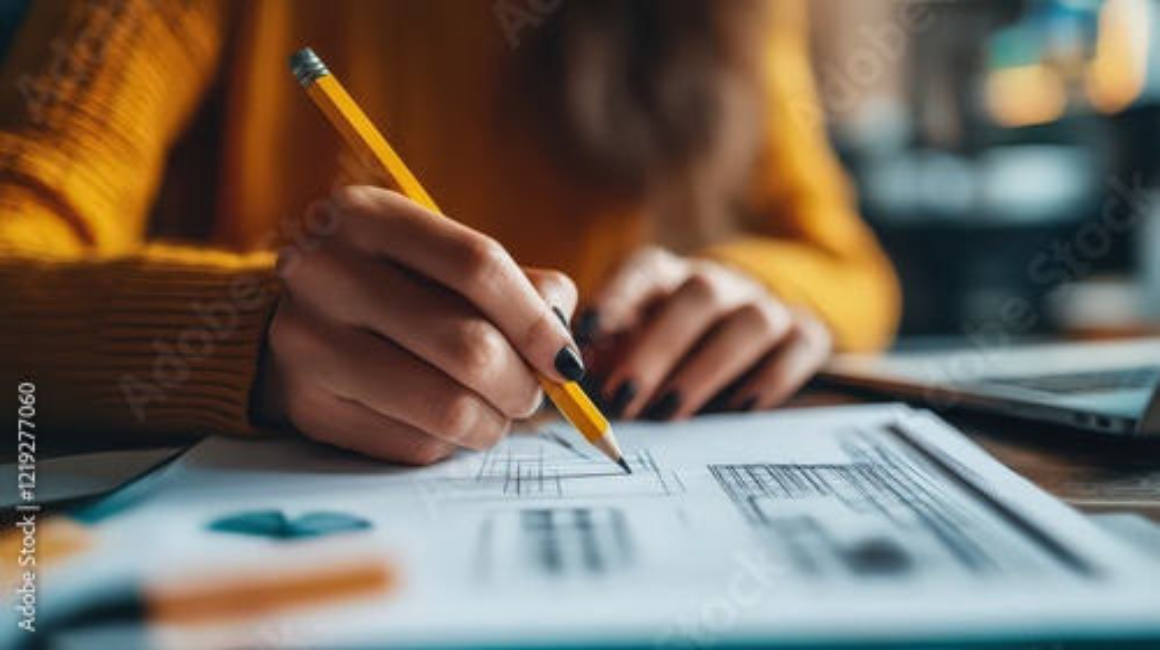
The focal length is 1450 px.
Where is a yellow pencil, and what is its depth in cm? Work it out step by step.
Location: (416, 193)
Edge pixels: (300, 49), (629, 472)
Size in pixels = sqrt((629 - 300)^2 + (472 - 49)^2) = 536 px
Real size ≈ 16.0 cm
Depth = focal length * real size / size in pixels = 1450 * 16.0 / 536 = 43.3 cm
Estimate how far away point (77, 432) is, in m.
0.486
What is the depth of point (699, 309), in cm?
51.8
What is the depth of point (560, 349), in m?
0.415
